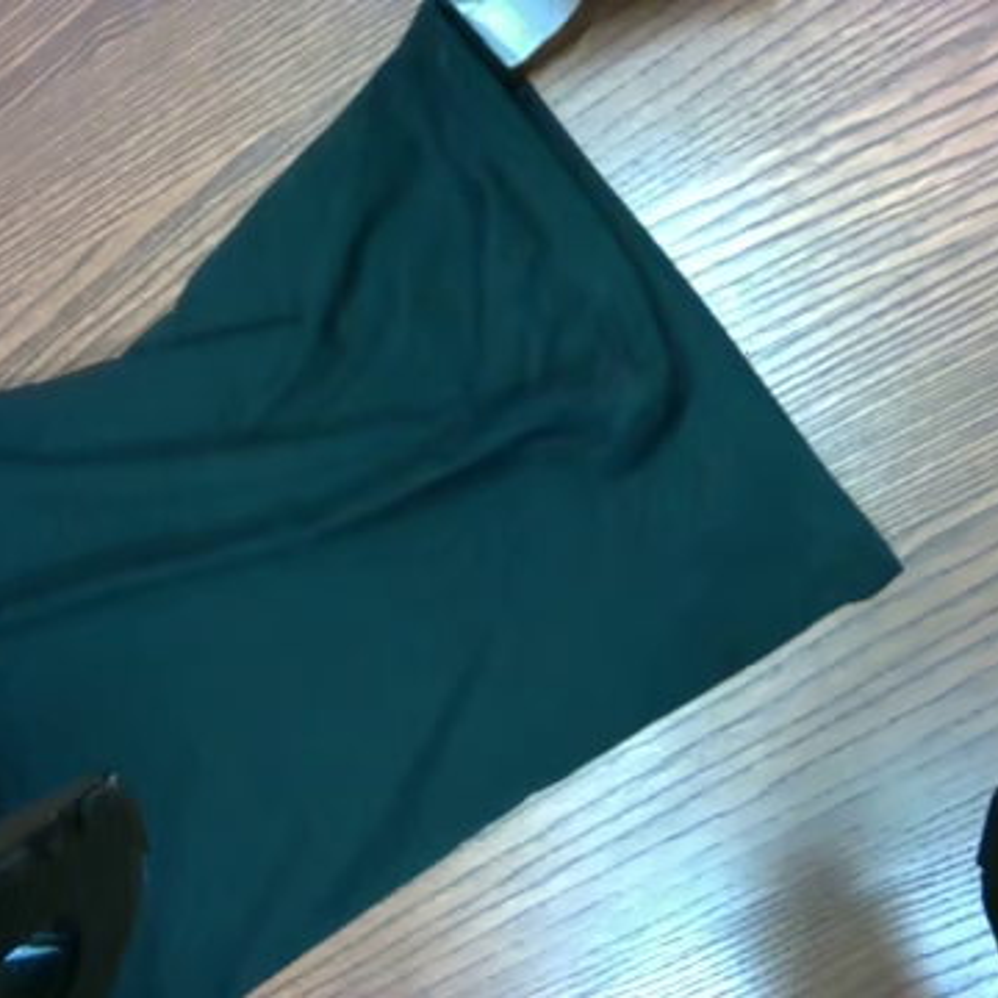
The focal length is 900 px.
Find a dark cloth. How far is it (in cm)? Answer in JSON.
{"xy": [306, 569], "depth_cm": 40.2}
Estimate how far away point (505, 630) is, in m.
0.386
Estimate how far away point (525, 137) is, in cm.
38.1
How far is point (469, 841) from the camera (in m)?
0.392
